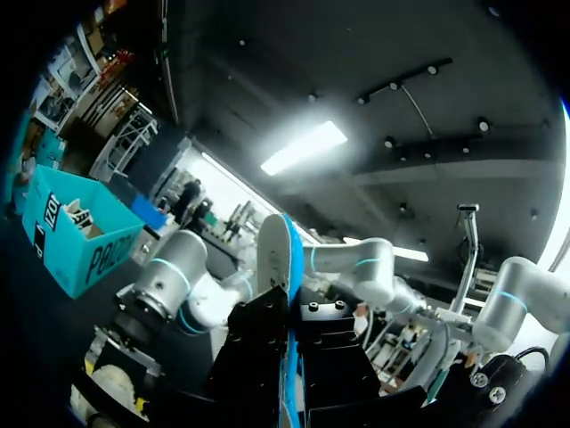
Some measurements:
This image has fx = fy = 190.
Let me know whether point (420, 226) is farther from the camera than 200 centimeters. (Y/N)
Y
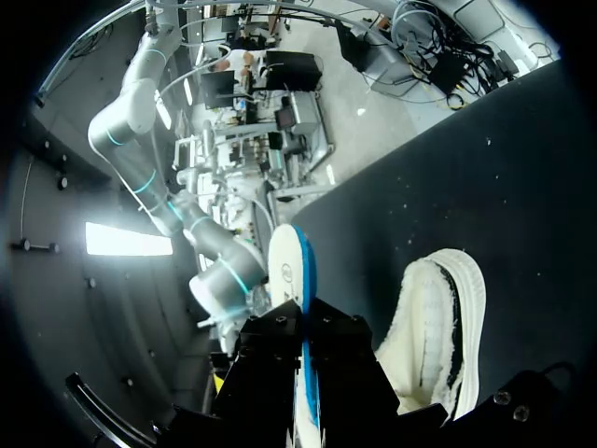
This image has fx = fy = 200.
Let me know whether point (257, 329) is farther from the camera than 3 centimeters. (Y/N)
Y
